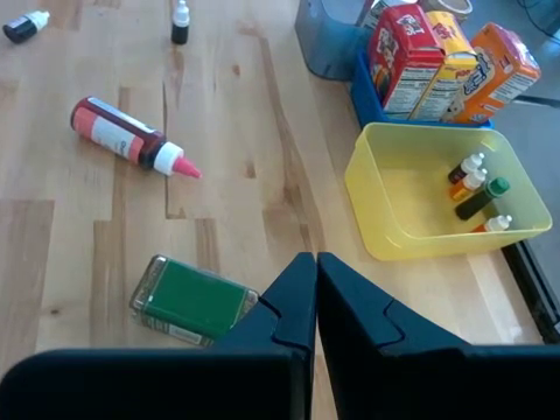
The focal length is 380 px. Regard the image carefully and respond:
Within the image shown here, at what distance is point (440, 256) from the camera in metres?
0.387

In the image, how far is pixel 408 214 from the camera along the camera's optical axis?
407mm

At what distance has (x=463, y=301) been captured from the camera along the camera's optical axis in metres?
0.371

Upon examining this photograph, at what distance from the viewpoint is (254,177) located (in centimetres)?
37.6

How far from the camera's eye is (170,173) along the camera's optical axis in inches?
13.28

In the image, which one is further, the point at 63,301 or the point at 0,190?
the point at 0,190

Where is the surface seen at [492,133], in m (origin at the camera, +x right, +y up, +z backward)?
(0.238, 0.085, -0.416)

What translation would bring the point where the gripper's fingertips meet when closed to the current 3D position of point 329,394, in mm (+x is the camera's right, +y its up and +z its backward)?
(27, -126, -185)

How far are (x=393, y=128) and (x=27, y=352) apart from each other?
0.357 m

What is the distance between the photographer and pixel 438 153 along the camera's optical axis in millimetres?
427

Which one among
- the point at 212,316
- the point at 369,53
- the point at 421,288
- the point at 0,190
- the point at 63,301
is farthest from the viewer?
the point at 369,53

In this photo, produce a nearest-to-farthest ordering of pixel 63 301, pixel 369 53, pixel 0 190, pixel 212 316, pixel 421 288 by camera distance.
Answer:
pixel 212 316 → pixel 63 301 → pixel 0 190 → pixel 421 288 → pixel 369 53

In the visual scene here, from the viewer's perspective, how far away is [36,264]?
286mm

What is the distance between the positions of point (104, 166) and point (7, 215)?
83 mm

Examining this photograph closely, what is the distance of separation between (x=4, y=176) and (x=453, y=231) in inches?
17.02

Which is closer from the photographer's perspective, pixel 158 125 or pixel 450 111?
pixel 158 125

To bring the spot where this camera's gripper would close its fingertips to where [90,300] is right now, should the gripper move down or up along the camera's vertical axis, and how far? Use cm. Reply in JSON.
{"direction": "down", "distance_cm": 4.9}

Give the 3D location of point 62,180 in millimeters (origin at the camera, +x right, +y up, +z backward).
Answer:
(-185, 25, -323)

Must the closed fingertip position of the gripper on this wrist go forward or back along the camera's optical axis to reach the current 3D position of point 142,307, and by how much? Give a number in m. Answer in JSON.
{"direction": "forward", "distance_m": 0.140}

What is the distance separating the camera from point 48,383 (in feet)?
0.116

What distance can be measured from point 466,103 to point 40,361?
0.466 m

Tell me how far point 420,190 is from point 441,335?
0.395m

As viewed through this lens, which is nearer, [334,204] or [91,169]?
[91,169]

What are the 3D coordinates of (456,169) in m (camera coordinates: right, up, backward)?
(0.207, 0.047, -0.437)

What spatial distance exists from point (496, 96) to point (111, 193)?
1.302 feet

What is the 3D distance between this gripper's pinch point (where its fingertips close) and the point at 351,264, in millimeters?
257

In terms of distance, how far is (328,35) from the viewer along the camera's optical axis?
0.431 m
